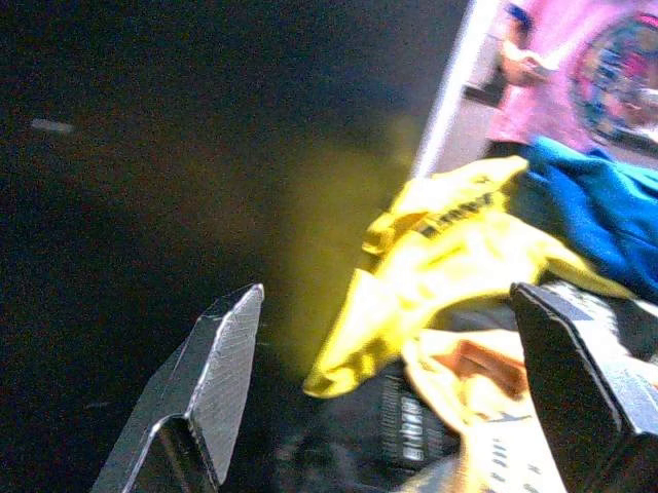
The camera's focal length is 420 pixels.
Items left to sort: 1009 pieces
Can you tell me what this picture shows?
Two dark gripper fingers reach toward a crumpled yellow item lying among blue, orange and black things, with a dark glossy surface on the left and a person in pink in the background.
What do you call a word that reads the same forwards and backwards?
It is called a palindrome.
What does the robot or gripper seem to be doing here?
Probably picking up or sorting soft items
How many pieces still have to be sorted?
There are 1009 pieces left to sort.
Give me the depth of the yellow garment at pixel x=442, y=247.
13.2 inches
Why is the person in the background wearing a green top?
The top is pink, not green.
